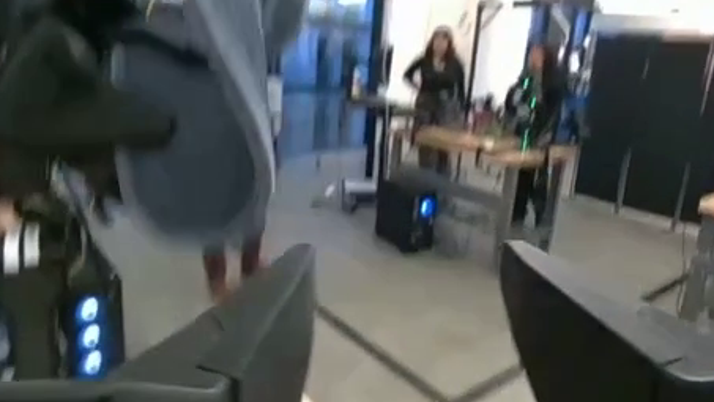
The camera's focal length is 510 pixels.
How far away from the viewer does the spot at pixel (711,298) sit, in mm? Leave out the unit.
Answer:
2731
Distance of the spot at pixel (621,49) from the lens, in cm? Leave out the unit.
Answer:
451.5
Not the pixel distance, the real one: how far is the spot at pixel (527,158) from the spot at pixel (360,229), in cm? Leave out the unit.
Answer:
157.1
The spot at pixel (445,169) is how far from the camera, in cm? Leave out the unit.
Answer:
413.0
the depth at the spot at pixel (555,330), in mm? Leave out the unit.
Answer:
83
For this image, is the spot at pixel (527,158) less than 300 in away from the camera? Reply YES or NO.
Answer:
YES
